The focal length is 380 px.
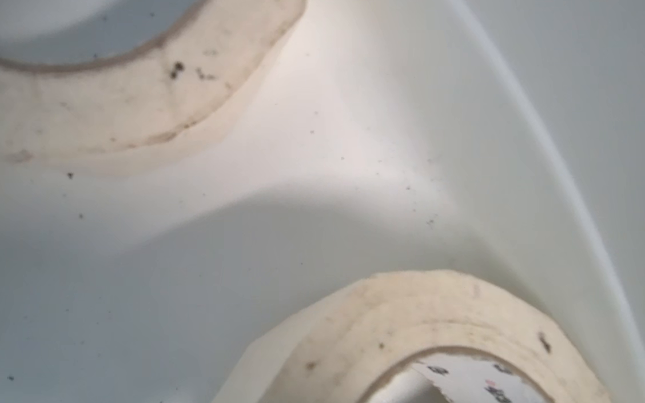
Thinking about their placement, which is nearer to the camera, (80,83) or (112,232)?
(80,83)

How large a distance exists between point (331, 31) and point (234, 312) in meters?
0.089

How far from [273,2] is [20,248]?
9.7 centimetres

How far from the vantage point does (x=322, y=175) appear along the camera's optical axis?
125 millimetres

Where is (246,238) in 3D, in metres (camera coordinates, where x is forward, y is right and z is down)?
(0.121, -0.025, 0.011)

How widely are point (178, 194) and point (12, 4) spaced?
69 millimetres

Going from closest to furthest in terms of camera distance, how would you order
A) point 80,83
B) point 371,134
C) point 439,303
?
1. point 80,83
2. point 439,303
3. point 371,134

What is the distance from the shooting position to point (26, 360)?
10.4 centimetres

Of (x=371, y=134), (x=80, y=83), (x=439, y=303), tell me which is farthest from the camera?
(x=371, y=134)

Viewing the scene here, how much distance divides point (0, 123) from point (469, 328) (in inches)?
4.58

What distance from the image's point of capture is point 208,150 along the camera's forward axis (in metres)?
0.116

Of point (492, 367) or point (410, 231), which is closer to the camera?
point (492, 367)

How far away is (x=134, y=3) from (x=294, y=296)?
3.86 inches

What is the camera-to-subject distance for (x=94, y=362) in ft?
0.360

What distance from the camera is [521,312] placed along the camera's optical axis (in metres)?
0.112

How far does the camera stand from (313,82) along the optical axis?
122 millimetres

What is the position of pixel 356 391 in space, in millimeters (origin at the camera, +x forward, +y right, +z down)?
(82, 7, 37)

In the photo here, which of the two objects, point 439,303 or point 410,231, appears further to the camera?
point 410,231

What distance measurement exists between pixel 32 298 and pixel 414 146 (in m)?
0.127

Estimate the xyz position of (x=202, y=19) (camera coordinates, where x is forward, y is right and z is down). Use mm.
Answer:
(82, -27, -38)

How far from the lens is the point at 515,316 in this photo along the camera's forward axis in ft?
0.361

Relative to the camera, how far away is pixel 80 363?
0.109 metres

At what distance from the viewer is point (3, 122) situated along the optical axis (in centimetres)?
7.2
